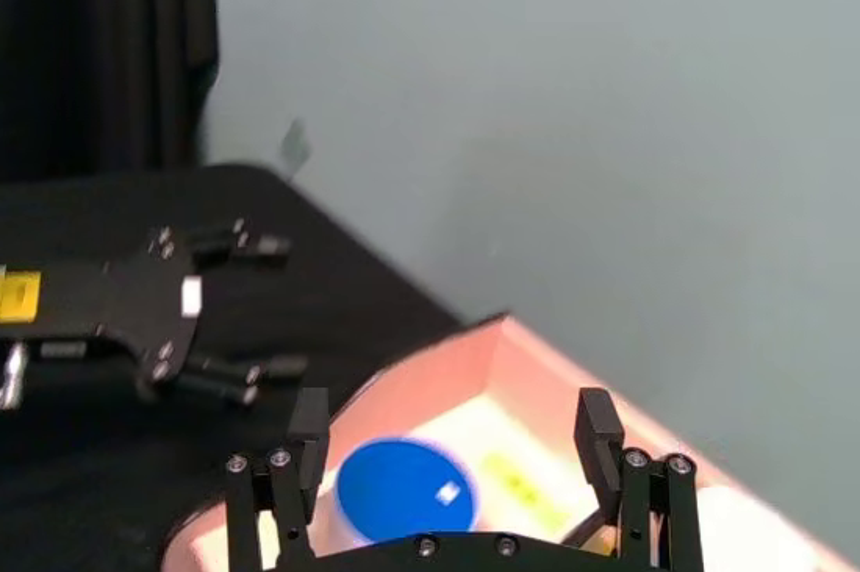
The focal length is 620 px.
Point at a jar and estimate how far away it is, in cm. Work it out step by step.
Location: (405, 491)
Opposite edges: (334, 498), (470, 478)
Size in the image = sqrt((470 - 334)^2 + (498 - 478)^2) = 137 px
Real size: about 5.0 cm
Depth = focal length * real size / size in the image = 620 * 5.0 / 137 = 22.6 cm
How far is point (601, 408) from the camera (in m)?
0.160
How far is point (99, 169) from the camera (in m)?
0.915
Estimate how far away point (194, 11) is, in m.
0.850
